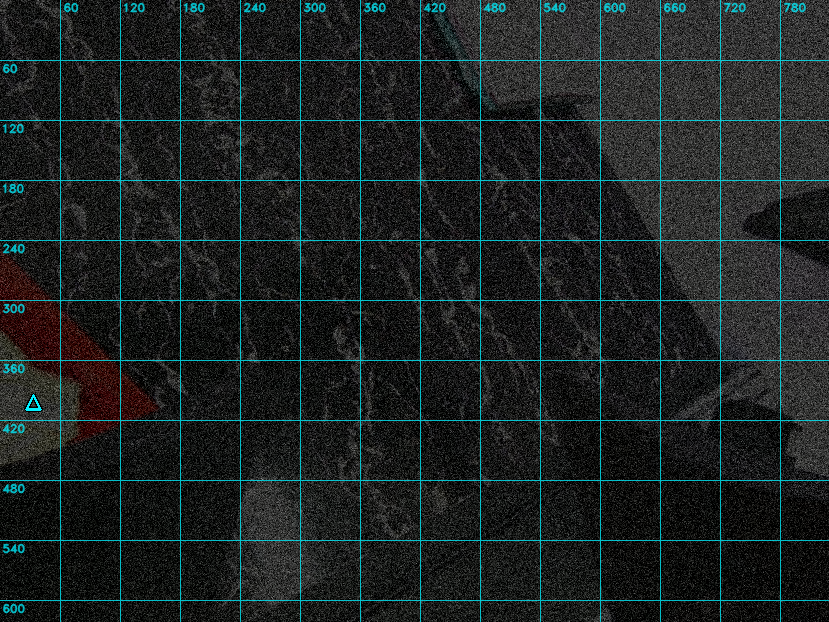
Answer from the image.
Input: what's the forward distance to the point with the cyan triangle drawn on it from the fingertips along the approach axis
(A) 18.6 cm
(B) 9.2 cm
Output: B
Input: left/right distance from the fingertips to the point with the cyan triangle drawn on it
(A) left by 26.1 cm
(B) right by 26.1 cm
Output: A
